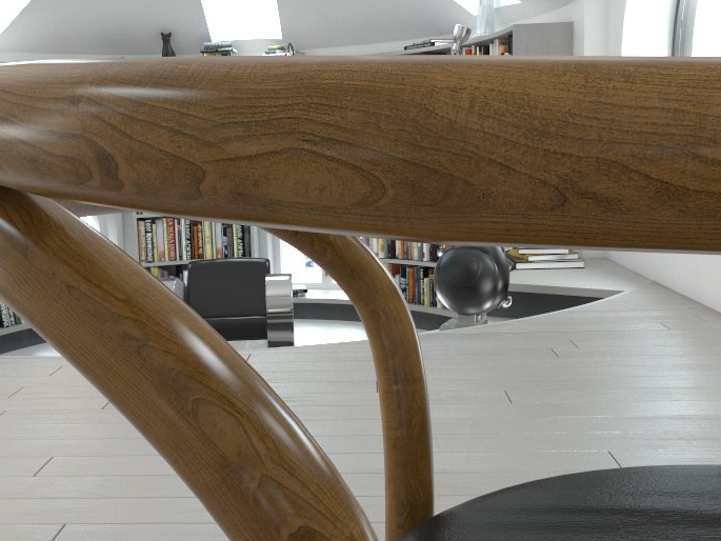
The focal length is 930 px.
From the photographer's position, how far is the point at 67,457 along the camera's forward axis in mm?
2133

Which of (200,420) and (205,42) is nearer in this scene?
(200,420)

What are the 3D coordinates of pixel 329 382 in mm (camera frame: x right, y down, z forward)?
(-92, 333, 2770)

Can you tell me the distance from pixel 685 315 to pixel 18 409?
249 cm

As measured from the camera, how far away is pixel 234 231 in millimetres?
7536

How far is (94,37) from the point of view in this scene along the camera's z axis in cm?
711

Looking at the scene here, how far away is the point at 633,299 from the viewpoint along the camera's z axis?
13.3ft

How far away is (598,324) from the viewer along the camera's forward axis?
3538 mm

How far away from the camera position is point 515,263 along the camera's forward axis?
16.6ft

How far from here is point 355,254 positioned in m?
0.58

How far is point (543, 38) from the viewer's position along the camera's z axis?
18.2 ft

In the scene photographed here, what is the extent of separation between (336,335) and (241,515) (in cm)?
668

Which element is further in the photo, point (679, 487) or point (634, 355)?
point (634, 355)

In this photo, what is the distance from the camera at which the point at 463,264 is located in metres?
4.05

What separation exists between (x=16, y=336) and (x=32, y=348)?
0.47ft

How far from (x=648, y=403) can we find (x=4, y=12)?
18.6 ft

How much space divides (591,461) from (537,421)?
0.30 meters

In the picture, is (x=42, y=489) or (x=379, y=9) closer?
(x=42, y=489)

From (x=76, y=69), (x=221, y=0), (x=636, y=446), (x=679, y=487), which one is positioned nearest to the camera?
(x=76, y=69)

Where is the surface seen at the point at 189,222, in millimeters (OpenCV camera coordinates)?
(-1374, -385, 7442)

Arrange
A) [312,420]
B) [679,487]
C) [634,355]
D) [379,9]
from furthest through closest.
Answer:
[379,9], [634,355], [312,420], [679,487]

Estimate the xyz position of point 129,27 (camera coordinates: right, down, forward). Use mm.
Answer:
(-1789, -1883, 7144)

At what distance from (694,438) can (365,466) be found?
0.77 m
